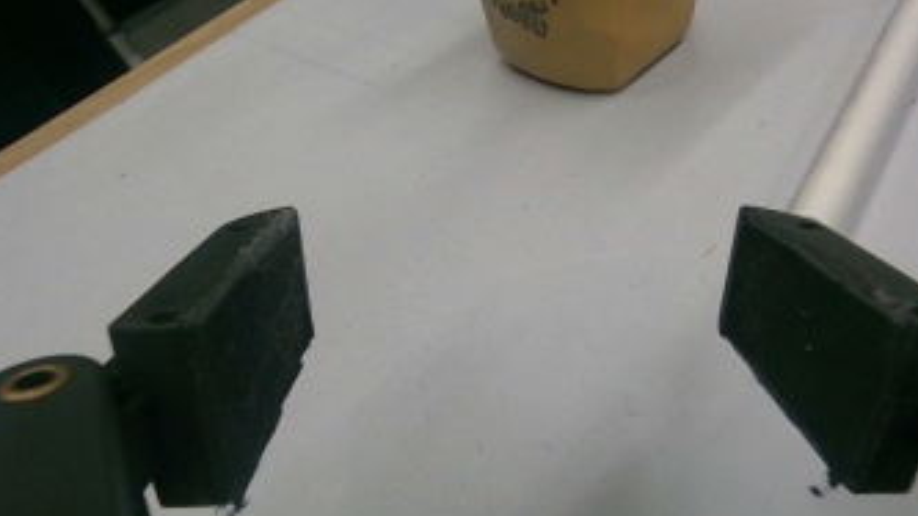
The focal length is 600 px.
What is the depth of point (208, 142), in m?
0.29
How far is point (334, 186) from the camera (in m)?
0.24
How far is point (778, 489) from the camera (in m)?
0.13
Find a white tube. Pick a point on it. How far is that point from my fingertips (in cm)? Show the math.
Where the fingertips would meet: at (512, 258), depth ≈ 10.8 cm
White tube: at (836, 183), depth ≈ 17.6 cm
Ahead = object depth - fingertip depth = 17.6 - 10.8 = 6.8 cm
Right of the fingertips ≈ 9.9 cm
Down from the fingertips ≈ -2.5 cm
Straight-line distance = √(ahead² + right² + down²) = √(6.8² + 9.9² + (-2.5)²) = 12.3 cm
